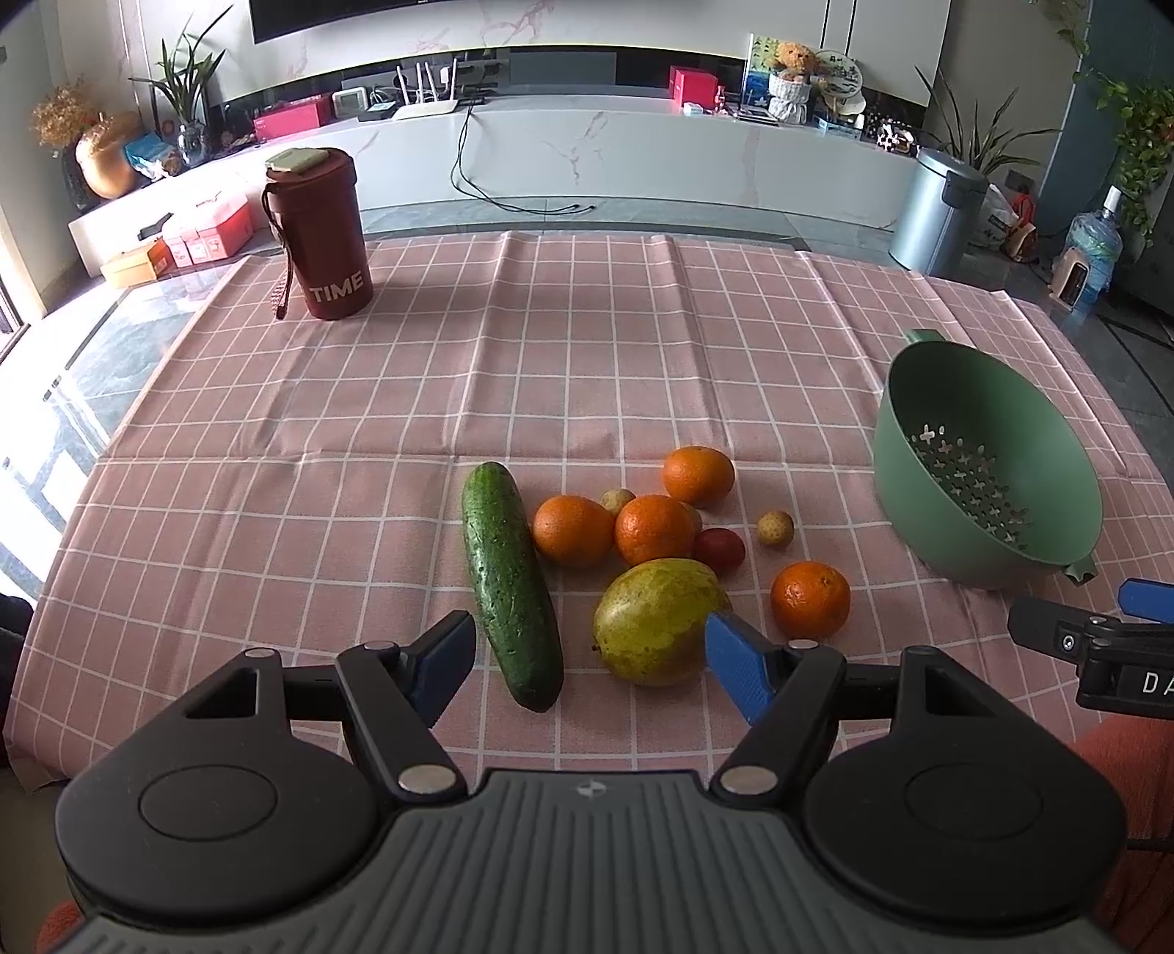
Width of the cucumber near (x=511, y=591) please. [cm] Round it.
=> 4 centimetres
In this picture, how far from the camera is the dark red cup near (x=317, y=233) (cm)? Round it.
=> 40 centimetres
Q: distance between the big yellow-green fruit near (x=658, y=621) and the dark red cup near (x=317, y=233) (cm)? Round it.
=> 42 centimetres
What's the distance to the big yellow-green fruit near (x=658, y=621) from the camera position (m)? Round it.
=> 0.24 metres
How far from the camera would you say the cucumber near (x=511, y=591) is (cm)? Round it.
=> 27 centimetres
